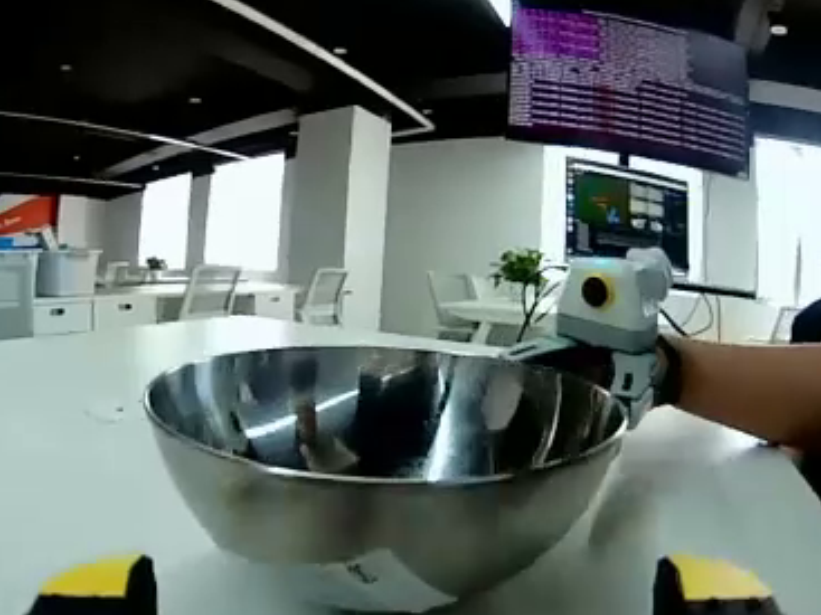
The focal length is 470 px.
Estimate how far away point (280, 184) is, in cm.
512.6
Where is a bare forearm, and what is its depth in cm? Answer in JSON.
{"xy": [777, 392], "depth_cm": 32.0}
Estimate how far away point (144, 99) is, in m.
3.775
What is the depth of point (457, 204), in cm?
492.6
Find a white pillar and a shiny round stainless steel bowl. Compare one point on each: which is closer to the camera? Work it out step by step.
White pillar: pixel (334, 184), depth ≈ 435.9 cm
Shiny round stainless steel bowl: pixel (508, 432), depth ≈ 23.8 cm
Compare the depths: 23.8 < 435.9
Answer: shiny round stainless steel bowl
